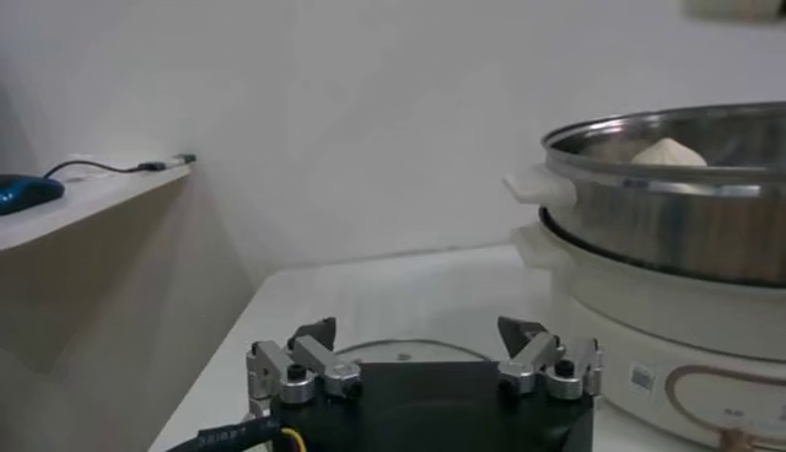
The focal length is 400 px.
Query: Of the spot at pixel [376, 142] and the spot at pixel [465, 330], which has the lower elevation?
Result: the spot at pixel [465, 330]
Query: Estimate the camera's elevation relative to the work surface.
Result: roughly 29.2 cm
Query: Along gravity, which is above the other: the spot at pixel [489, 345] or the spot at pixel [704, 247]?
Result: the spot at pixel [704, 247]
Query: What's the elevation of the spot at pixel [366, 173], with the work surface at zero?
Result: roughly 14.8 cm
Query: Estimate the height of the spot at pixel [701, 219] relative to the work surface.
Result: roughly 18.7 cm
